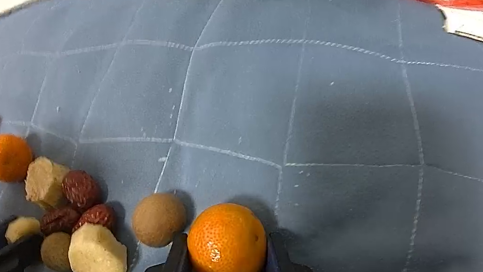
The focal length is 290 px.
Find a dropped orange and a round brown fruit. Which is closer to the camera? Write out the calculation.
Dropped orange: at (226, 243), depth ≈ 10.3 cm
Round brown fruit: at (159, 215), depth ≈ 12.4 cm
Comparison: 10.3 < 12.4
Closer to the camera: dropped orange
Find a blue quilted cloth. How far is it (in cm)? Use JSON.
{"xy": [437, 173], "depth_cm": 11.2}
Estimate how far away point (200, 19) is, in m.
0.18
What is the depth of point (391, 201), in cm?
11.5
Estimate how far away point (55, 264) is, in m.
0.13
